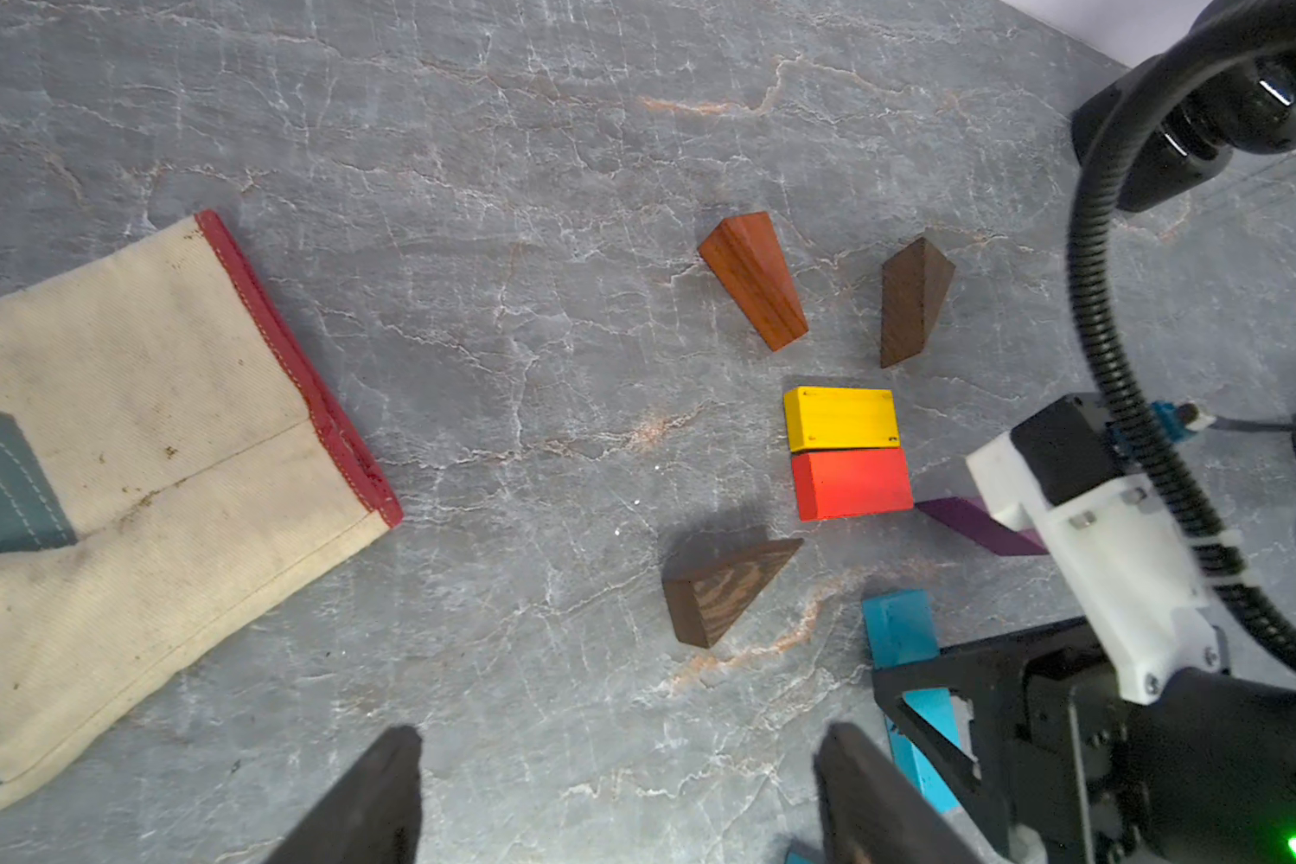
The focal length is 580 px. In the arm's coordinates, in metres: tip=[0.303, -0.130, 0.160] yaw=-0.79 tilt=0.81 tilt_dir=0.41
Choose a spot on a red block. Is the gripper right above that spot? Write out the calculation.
Red block: pixel (852, 483)
Where the gripper would land: (477, 666)
Offset right in the picture: about 0.174 m
Offset up in the picture: about 0.074 m
Picture right, in the arm's axes = (cos(yaw), sin(yaw)) = (cos(-0.79), sin(-0.79)) = (0.704, -0.710)
Picture up, in the arm's axes = (-sin(yaw), cos(yaw)) = (0.710, 0.704)
Move = offset right * picture right + offset up * picture up = 0.174 * (0.704, -0.710) + 0.074 * (0.710, 0.704) = (0.175, -0.071) m
Goal = tip + move = (0.303, -0.130) + (0.175, -0.071) = (0.478, -0.201) m
Length of the move = sqrt(0.175^2 + (-0.071)^2) = 0.189 m
Lined up (within 0.02 m)? 0.189 >= 0.02, so no
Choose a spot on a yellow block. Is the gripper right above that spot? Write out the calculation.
Yellow block: pixel (835, 419)
Where the gripper would land: (477, 666)
Offset right in the picture: about 0.167 m
Offset up in the picture: about 0.105 m
Picture right, in the arm's axes = (cos(yaw), sin(yaw)) = (cos(-0.79), sin(-0.79)) = (0.704, -0.710)
Picture up, in the arm's axes = (-sin(yaw), cos(yaw)) = (0.710, 0.704)
Move = offset right * picture right + offset up * picture up = 0.167 * (0.704, -0.710) + 0.105 * (0.710, 0.704) = (0.192, -0.045) m
Goal = tip + move = (0.303, -0.130) + (0.192, -0.045) = (0.495, -0.175) m
Length of the move = sqrt(0.192^2 + (-0.045)^2) = 0.197 m
Lined up (within 0.02 m)? 0.197 >= 0.02, so no
